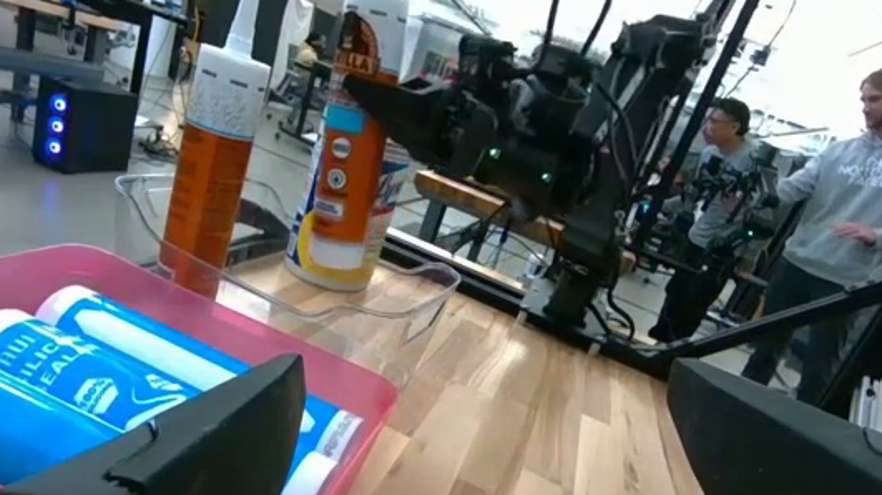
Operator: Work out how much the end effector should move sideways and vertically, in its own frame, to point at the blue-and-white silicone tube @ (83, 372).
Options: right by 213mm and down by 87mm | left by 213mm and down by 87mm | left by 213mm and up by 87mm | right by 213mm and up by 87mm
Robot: left by 213mm and down by 87mm
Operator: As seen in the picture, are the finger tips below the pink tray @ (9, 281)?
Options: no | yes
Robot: yes
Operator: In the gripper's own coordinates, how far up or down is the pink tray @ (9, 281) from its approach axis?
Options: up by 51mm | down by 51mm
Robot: down by 51mm
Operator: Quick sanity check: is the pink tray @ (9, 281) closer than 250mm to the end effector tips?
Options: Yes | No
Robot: No
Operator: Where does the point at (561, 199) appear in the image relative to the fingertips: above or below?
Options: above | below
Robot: above
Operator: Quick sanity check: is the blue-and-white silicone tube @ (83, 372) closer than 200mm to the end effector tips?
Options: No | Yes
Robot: No
